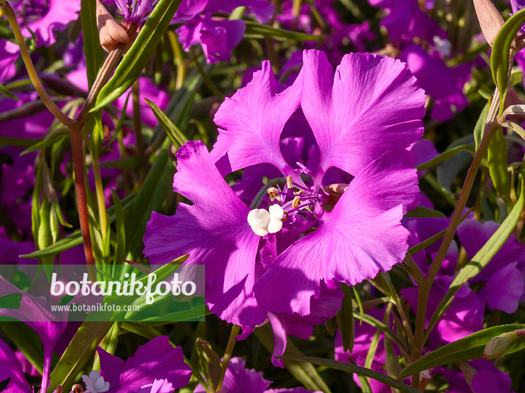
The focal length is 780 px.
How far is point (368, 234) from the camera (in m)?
0.079
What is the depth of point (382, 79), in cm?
8.5
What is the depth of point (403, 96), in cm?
8.4
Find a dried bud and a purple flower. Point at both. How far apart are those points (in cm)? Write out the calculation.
Dried bud: at (499, 345), depth ≈ 8.3 cm
Purple flower: at (363, 161), depth ≈ 8.5 cm
Gap across the image ≈ 2.4 cm
Depth gap = 8.5 - 8.3 = 0.2 cm
Straight-line distance = √(gap across the image² + depth gap²) = √(2.4² + 0.2²) = 2.4 cm
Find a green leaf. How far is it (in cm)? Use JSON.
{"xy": [148, 200], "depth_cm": 11.5}
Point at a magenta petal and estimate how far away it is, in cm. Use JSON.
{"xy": [210, 237], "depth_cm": 8.8}
